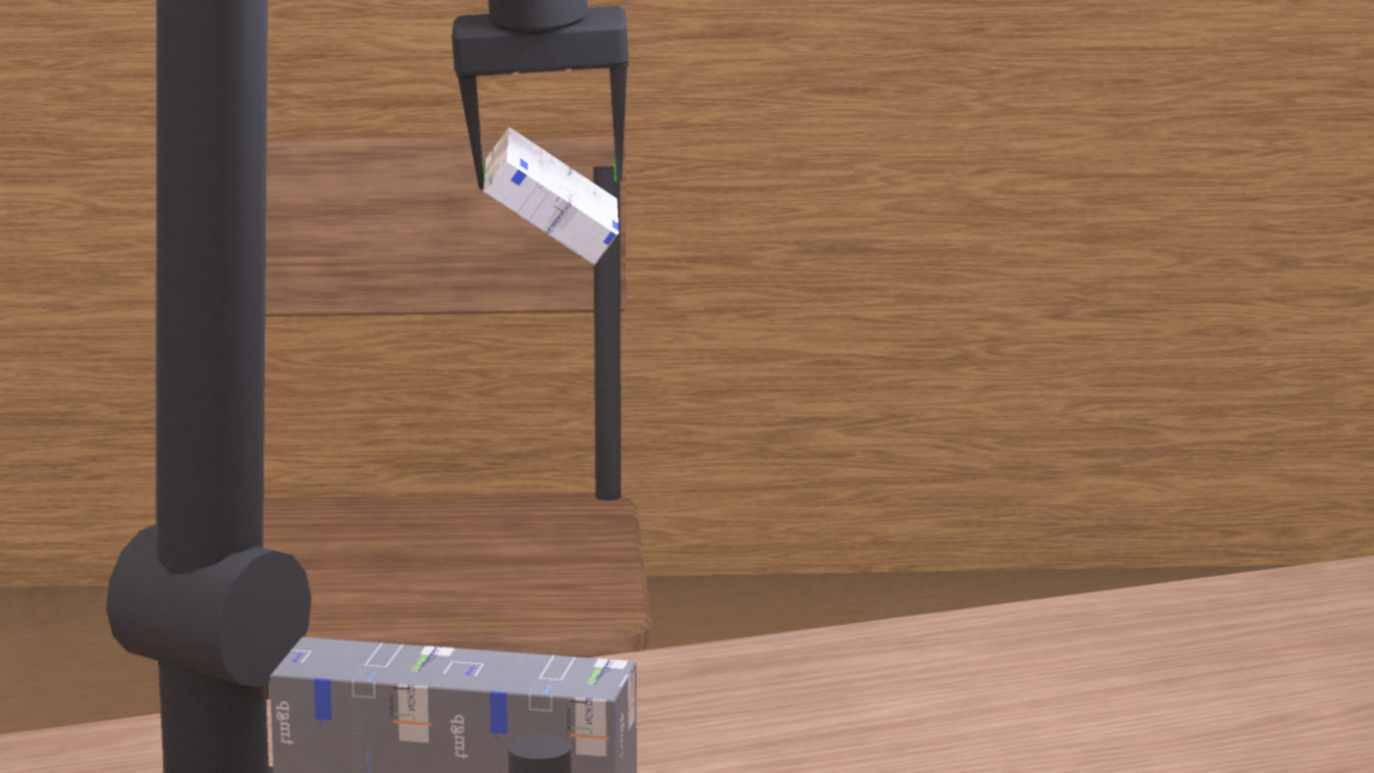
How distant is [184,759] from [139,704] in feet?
7.538

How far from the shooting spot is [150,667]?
172.91 inches

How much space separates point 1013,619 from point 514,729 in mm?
665

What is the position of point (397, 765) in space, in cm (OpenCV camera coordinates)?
(-15.8, 20.8, 187.0)

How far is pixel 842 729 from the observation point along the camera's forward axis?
2237mm

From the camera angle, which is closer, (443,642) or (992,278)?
(443,642)

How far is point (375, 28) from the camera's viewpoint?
4.475m

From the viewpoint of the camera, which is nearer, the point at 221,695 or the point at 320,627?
the point at 221,695

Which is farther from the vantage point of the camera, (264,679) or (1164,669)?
(1164,669)

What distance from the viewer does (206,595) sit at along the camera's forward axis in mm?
1966

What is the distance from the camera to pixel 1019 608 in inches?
96.48

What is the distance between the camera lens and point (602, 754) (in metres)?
1.845

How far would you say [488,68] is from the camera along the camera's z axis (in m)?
2.173

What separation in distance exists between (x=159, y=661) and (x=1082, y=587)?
280.0cm

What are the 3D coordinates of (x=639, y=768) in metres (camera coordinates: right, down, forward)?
(-0.030, 0.244, 2.175)

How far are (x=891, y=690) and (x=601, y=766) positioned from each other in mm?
491

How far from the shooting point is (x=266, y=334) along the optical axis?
458.8 centimetres
